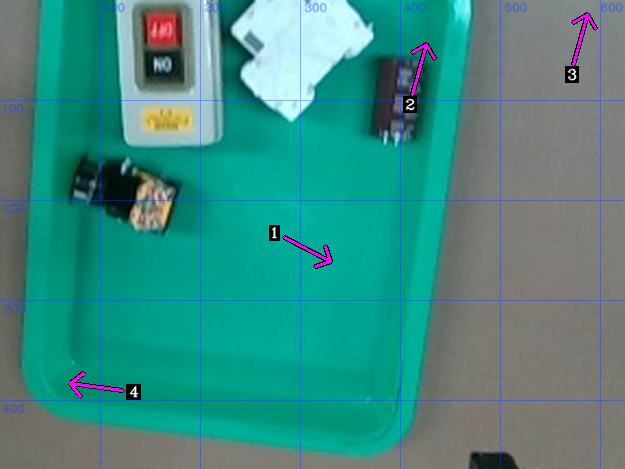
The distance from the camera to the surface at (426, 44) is 525 millimeters.
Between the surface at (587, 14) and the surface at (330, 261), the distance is 228 millimeters.
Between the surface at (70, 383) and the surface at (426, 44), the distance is 331 millimeters.
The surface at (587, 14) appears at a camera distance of 520 millimeters.
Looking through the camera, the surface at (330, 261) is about 570 millimeters away.
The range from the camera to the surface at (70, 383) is 584 millimeters.
